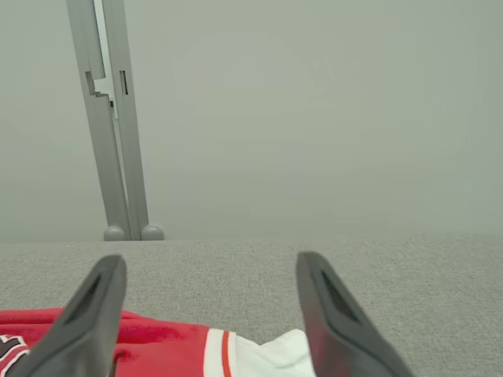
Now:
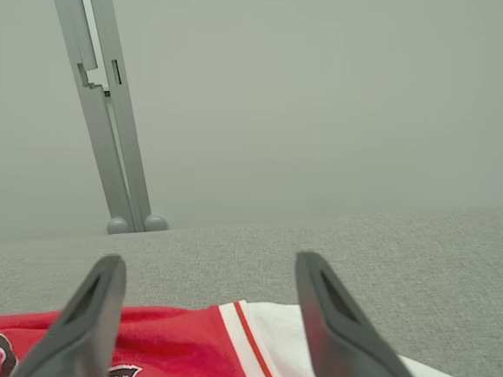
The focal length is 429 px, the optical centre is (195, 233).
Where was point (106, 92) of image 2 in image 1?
[112, 102]
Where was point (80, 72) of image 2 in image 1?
[88, 80]
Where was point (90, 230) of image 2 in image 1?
[87, 236]
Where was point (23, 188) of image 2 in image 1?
[22, 191]
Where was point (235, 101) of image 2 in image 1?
[238, 118]
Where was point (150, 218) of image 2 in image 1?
[147, 228]
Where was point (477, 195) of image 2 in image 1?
[468, 223]
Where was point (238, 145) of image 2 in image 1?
[238, 161]
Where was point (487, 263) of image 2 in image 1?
[481, 288]
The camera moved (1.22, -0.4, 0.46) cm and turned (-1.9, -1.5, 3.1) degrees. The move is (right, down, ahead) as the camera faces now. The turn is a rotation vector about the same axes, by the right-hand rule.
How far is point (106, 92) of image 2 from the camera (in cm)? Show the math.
In image 1: (112, 102)
Lens distortion: small
Without the rotation = (112, 102) rotated by (1.9, 1.5, -3.1) degrees = (115, 91)
Parallax in x = 115 - 106 = 9 px, too small to triangulate
Depth by eye: about 65.9 cm
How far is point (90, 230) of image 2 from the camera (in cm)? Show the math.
In image 1: (87, 236)
Lens distortion: small
Without the rotation = (87, 236) rotated by (1.9, 1.5, -3.1) degrees = (99, 227)
Parallax in x = 99 - 90 = 9 px, too small to triangulate
Depth by eye: about 77.9 cm
